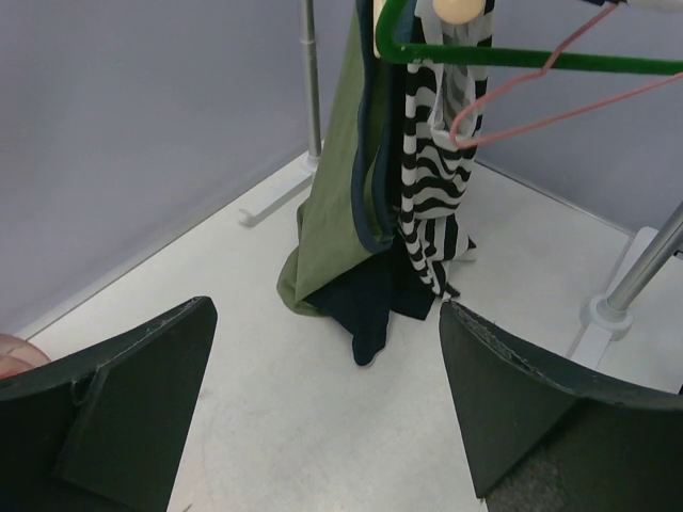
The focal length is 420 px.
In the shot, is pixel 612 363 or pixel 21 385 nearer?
pixel 21 385

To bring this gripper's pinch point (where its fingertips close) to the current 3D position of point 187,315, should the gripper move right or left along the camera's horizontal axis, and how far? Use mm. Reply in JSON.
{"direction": "left", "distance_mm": 41}

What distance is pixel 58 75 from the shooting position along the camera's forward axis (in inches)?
19.17

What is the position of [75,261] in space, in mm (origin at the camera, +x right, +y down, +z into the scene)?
(-403, 2, 634)

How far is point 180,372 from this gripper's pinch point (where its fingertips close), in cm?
5.2

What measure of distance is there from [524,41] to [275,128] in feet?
1.46

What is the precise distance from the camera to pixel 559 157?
0.71 metres

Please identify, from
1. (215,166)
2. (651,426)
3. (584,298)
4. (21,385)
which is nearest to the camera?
(651,426)

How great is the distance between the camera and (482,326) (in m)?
0.11

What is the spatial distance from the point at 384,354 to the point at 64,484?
51.1 cm

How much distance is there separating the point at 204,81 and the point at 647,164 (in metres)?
0.68

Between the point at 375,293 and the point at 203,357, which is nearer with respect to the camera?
the point at 203,357

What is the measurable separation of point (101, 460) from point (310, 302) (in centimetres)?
49.4

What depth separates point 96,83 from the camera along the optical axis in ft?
1.71

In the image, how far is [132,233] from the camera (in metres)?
0.68

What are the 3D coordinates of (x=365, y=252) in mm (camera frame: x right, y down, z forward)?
(30, -10, 477)

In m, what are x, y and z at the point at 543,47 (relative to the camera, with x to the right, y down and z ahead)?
(0.312, -0.326, 0.634)

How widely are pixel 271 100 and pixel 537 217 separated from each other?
50.5 centimetres

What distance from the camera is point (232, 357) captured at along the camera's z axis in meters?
0.57

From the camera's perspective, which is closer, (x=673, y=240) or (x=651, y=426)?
(x=651, y=426)

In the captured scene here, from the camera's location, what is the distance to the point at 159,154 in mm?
641

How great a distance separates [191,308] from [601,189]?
0.75 metres

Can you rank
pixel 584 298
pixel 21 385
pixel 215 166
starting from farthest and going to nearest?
pixel 215 166 → pixel 584 298 → pixel 21 385

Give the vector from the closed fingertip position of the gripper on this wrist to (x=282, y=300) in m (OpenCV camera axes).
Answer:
(-0.080, 0.042, 0.476)

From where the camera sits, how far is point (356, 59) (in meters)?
0.44

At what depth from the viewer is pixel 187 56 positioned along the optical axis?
0.59 metres

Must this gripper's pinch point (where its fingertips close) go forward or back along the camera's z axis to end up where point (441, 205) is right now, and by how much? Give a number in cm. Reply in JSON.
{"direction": "forward", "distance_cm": 34.5}
